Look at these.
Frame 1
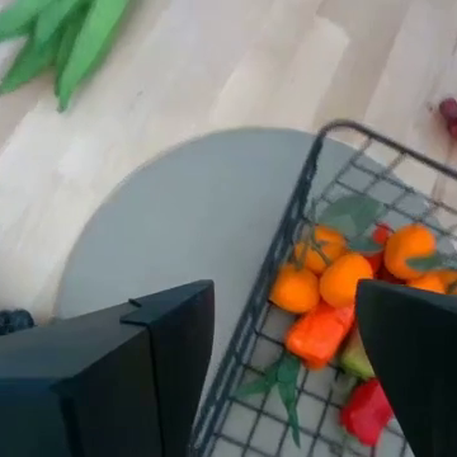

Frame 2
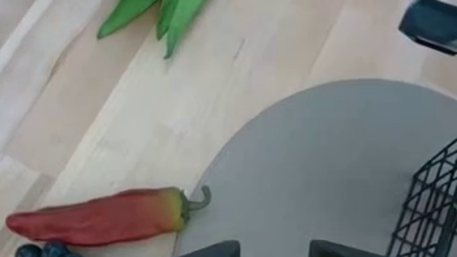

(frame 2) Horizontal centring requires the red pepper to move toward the right.
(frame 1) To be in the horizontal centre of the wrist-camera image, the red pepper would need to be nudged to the left.
